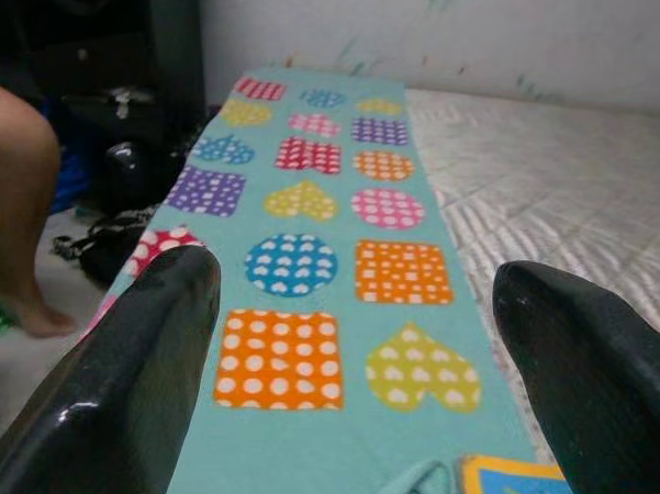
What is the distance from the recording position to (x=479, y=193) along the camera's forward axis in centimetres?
85.0

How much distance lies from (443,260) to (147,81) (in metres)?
0.789

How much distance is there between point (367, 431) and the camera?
0.430 metres

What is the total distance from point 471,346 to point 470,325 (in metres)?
0.035

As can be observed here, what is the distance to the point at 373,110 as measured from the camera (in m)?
1.130

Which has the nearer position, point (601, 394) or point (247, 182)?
point (601, 394)

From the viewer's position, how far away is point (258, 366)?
479 mm

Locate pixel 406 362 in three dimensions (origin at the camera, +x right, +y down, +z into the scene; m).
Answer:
(0.086, 0.130, 0.503)

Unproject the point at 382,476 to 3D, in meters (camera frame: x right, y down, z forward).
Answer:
(0.046, 0.203, 0.395)

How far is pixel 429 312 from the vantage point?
57.4 cm

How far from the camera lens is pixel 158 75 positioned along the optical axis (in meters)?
1.010

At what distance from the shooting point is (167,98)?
1.072 meters

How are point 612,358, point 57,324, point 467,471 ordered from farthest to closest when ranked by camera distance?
point 57,324 > point 467,471 > point 612,358

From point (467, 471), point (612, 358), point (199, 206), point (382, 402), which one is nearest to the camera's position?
point (612, 358)

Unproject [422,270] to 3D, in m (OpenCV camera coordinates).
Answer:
(0.131, 0.034, 0.641)

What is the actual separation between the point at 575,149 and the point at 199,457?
1.055 meters

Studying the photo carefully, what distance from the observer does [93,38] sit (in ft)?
3.126

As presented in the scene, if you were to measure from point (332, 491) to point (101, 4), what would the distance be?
38.66 inches

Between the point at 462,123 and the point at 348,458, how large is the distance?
3.105ft

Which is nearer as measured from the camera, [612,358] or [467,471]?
[612,358]

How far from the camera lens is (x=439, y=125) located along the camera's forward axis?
1110 millimetres

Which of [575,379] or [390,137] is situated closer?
[575,379]

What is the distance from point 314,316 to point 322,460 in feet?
0.591
